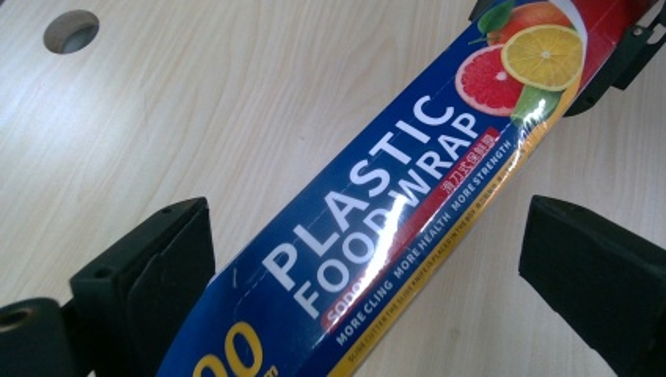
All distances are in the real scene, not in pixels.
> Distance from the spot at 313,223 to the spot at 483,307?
14.6 cm
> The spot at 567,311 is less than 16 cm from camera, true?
yes
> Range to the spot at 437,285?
21.0 cm
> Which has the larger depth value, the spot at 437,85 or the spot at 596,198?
the spot at 596,198
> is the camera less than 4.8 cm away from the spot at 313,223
no
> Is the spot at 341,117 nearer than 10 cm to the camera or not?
no
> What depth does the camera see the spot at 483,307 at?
20.5 cm
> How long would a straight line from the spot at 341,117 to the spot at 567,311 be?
19.8 cm
